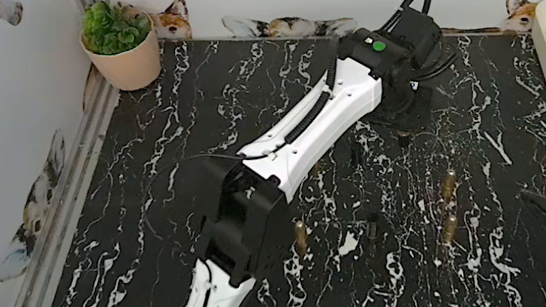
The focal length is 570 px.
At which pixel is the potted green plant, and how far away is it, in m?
(120, 38), 1.055 m
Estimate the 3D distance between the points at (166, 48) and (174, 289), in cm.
54.3
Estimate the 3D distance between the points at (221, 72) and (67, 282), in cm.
47.9
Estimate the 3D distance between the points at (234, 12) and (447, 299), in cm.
72.4
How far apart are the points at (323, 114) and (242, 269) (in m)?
0.179
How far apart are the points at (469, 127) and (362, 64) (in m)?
0.493
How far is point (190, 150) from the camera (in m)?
1.062
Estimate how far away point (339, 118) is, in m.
0.623
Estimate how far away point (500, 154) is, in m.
1.050
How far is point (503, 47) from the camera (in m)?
1.234
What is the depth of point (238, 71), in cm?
118.5
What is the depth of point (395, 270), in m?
0.908
